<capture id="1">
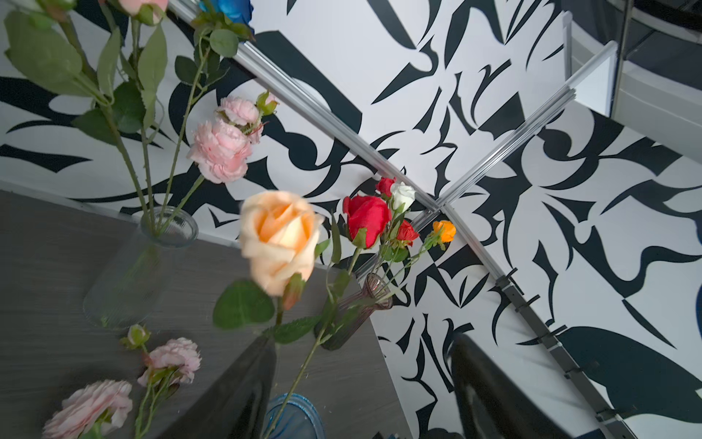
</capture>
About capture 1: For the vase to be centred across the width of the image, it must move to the right.
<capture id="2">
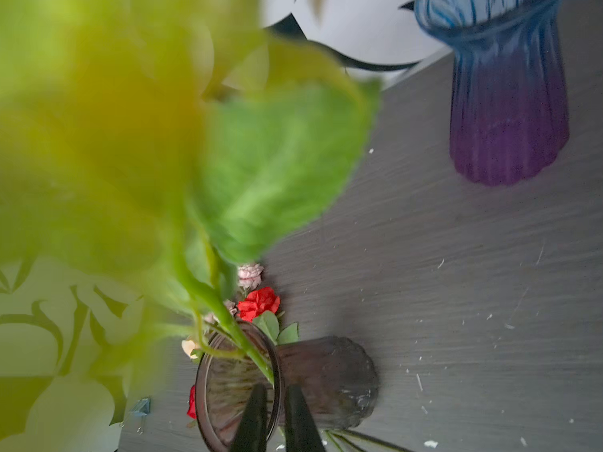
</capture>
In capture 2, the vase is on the right.
